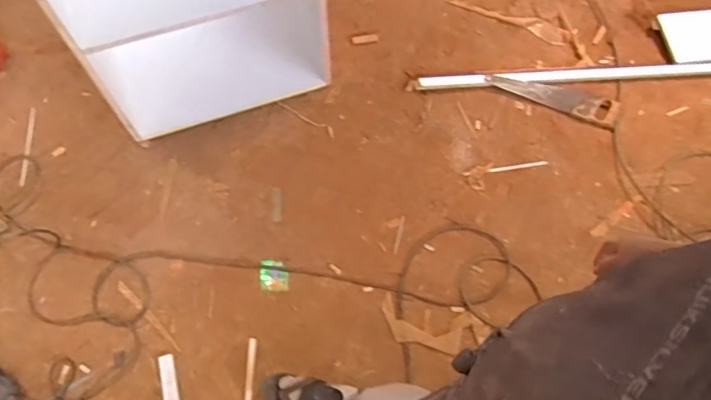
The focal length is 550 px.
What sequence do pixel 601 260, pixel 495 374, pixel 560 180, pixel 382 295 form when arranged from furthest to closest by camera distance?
1. pixel 560 180
2. pixel 382 295
3. pixel 601 260
4. pixel 495 374

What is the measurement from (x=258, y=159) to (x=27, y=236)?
0.619m

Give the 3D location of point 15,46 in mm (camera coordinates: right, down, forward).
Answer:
(-1039, -468, 1675)

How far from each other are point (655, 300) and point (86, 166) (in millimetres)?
1526

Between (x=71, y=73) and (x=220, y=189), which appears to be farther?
(x=71, y=73)

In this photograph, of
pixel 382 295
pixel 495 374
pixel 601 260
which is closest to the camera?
pixel 495 374

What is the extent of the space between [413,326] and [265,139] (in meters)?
0.653

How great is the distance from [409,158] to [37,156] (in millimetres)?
1032

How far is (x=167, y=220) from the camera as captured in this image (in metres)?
1.456

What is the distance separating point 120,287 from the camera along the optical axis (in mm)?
1379

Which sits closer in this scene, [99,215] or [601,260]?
[601,260]

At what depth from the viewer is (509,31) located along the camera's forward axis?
5.566ft

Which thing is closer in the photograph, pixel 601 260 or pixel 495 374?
pixel 495 374

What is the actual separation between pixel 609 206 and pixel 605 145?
200 millimetres

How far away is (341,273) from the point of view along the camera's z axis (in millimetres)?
1395

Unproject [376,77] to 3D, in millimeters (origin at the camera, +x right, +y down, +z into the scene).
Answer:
(62, -363, 1631)

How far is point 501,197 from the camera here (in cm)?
147.6

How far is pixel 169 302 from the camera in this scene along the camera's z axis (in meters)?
1.371

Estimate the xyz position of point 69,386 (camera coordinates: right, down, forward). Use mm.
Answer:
(-665, 435, 1278)

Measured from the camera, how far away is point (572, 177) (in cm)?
153.0

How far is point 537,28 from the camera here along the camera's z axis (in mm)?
1705

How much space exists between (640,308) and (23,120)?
169.3 centimetres

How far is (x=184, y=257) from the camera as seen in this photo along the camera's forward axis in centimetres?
141.9
